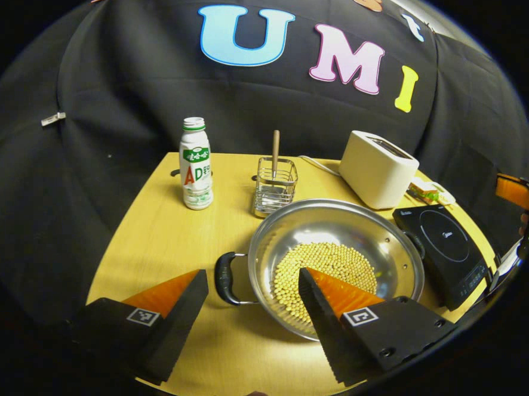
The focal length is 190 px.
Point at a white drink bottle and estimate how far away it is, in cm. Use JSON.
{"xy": [196, 181], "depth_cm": 33.6}
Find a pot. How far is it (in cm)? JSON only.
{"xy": [317, 219], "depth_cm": 32.5}
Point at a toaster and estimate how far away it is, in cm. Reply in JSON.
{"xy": [376, 167], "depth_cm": 41.9}
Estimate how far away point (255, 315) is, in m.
0.198
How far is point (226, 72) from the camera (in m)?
0.528
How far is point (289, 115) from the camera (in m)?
0.683
